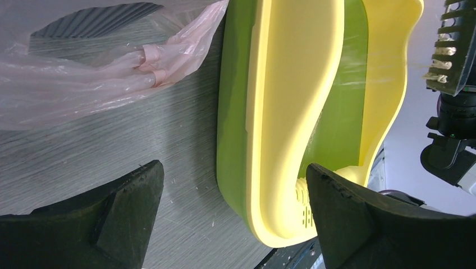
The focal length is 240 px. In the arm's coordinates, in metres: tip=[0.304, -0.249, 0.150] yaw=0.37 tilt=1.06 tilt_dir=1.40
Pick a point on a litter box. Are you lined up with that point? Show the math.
Litter box: pixel (312, 77)
Where the gripper would land if lowered vertically: (145, 151)
Gap right in the picture: about 0.088 m
Gap up in the picture: about 0.067 m
Picture right, in the arm's axes = (cos(yaw), sin(yaw)) = (cos(0.37), sin(0.37)) = (0.932, 0.362)
Picture up, in the arm's axes = (-sin(yaw), cos(yaw)) = (-0.362, 0.932)
Move = gap right * picture right + gap up * picture up = 0.088 * (0.932, 0.362) + 0.067 * (-0.362, 0.932) = (0.058, 0.094) m
Goal = tip + move = (0.304, -0.249) + (0.058, 0.094) = (0.362, -0.155) m
Length of the move = sqrt(0.058^2 + 0.094^2) = 0.110 m
Lined up (within 0.02 m)? 0.110 >= 0.02, so no
